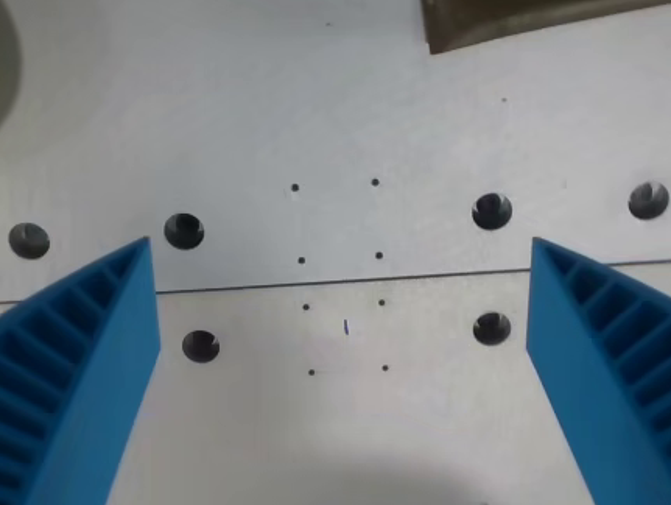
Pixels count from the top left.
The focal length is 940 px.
Question: How far into the scene is the spot at pixel x=649, y=38, counting from the camera?
a. 48.1 in
b. 33.0 in
c. 15.5 in
d. 22.6 in
Answer: c.

Question: I need to know if the spot at pixel x=642, y=28 is closer than 8 in to the camera.
a. No
b. Yes
Answer: a.

Question: Compare the depth of the spot at pixel x=140, y=14 and the spot at pixel x=481, y=367; which is closer to the camera?
a. the spot at pixel x=481, y=367
b. the spot at pixel x=140, y=14
Answer: b.

Question: what is distance of the spot at pixel x=343, y=203 to the camera
a. 16.7 in
b. 47.6 in
c. 80.2 in
d. 28.2 in
Answer: a.

